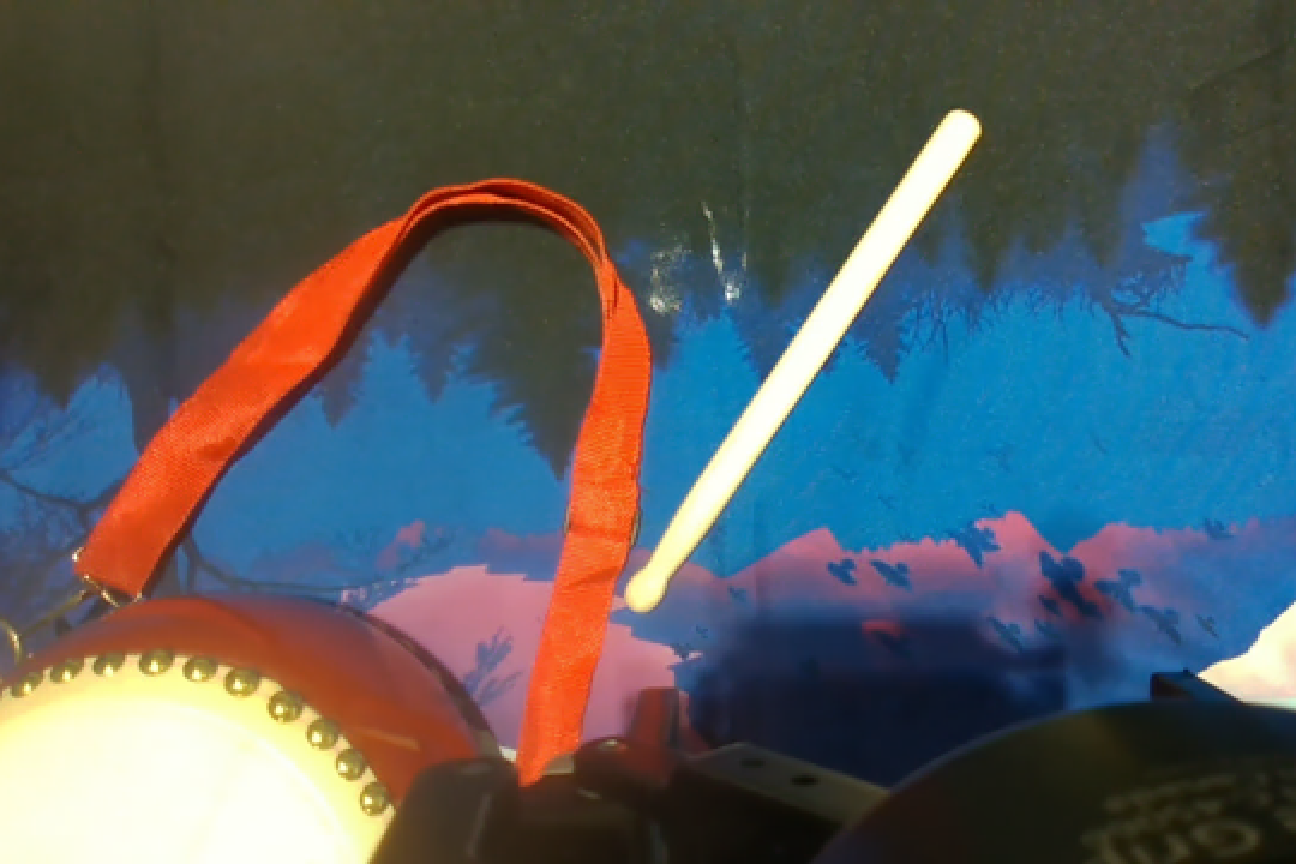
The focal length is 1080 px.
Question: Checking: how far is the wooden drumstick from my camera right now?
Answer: Approx. 41.8 cm.

